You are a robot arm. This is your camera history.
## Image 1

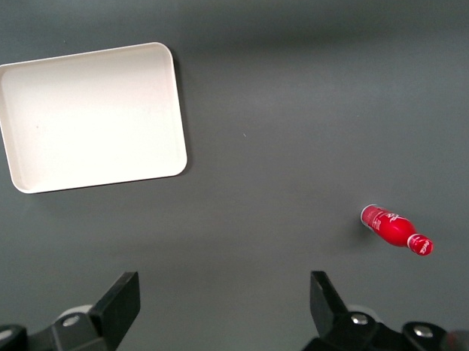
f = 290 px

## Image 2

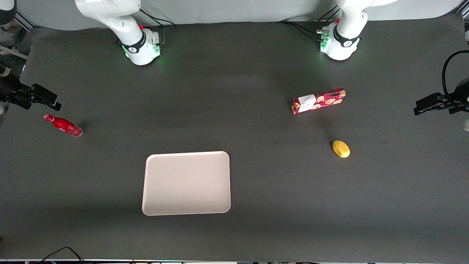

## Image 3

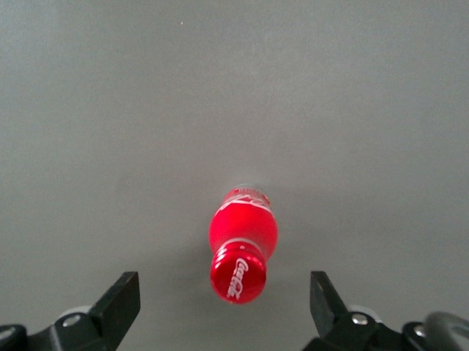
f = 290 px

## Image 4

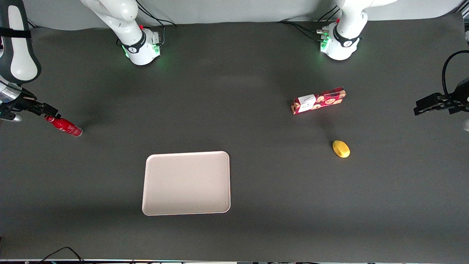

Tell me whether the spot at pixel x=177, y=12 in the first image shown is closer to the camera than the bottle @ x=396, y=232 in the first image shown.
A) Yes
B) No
B)
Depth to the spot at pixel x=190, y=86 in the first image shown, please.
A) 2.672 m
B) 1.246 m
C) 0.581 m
C)
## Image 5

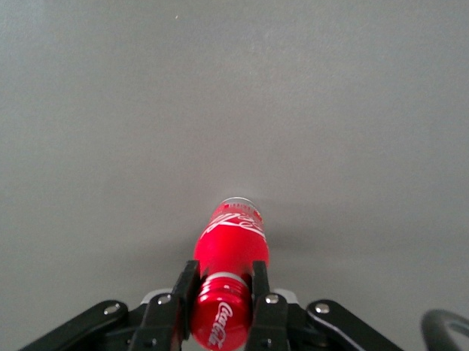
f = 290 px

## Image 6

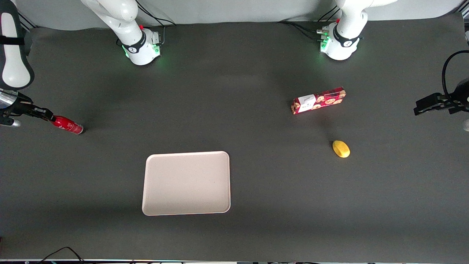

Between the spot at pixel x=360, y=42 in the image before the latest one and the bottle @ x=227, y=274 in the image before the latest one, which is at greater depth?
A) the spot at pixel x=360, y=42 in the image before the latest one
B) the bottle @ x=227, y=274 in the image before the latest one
A)
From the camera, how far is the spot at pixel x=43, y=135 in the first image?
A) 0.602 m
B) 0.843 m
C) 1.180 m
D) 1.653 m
A)
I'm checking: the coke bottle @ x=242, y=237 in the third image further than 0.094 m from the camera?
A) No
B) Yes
B)
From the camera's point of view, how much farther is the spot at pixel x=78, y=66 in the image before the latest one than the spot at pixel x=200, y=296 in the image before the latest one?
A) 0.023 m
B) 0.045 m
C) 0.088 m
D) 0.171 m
D)
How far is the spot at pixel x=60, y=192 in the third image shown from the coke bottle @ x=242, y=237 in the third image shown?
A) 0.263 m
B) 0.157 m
A)
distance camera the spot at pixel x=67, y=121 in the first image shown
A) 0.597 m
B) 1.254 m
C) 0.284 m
A)
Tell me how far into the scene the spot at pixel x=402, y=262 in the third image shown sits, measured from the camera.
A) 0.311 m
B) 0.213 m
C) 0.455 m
A)
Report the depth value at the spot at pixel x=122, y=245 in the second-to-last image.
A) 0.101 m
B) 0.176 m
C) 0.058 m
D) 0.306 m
D)
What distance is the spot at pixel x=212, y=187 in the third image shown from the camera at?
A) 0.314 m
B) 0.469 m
A)
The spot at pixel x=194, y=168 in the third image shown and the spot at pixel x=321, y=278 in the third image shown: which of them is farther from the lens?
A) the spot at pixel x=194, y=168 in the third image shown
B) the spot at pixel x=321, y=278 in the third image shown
A)
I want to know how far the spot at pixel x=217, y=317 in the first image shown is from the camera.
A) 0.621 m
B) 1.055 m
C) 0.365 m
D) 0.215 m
A)
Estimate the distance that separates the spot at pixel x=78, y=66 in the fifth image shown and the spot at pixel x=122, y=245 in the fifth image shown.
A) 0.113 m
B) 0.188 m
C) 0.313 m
B)
